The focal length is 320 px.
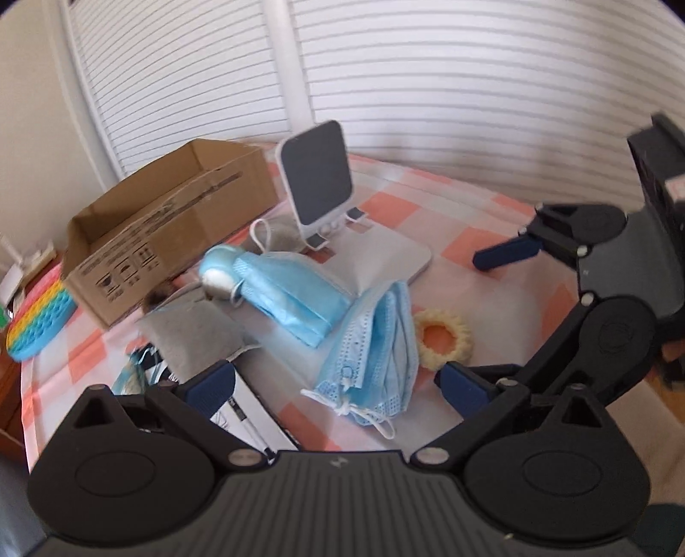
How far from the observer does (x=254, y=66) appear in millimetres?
480

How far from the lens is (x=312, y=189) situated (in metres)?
0.253

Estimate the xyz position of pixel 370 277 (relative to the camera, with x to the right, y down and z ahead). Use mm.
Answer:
(26, -9, 256)

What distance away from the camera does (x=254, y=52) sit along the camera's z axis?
0.459 meters

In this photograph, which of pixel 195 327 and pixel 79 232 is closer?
pixel 195 327

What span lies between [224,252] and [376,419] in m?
0.177

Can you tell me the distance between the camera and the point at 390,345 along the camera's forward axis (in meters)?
0.174

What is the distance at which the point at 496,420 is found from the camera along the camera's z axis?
0.070m

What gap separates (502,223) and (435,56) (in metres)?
0.279

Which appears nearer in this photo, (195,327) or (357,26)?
(195,327)

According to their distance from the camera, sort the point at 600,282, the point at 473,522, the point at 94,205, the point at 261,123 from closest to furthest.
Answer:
the point at 473,522, the point at 600,282, the point at 94,205, the point at 261,123

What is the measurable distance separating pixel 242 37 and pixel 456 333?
60.8 cm

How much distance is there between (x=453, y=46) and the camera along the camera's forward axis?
33.1 centimetres

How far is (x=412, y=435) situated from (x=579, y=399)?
0.112 m

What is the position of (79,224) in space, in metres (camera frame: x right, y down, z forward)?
(-0.414, -0.102, 0.377)

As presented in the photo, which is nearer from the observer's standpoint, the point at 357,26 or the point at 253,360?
the point at 253,360

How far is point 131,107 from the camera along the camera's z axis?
0.633 meters

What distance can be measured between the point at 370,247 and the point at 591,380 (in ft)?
0.693

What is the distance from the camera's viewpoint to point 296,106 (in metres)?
0.485

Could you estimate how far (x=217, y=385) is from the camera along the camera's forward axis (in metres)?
0.123

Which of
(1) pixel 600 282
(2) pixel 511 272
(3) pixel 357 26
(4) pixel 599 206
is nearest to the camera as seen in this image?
(1) pixel 600 282

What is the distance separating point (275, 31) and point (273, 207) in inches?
12.67

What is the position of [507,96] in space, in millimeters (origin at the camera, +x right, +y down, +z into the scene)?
(244, -278, 352)
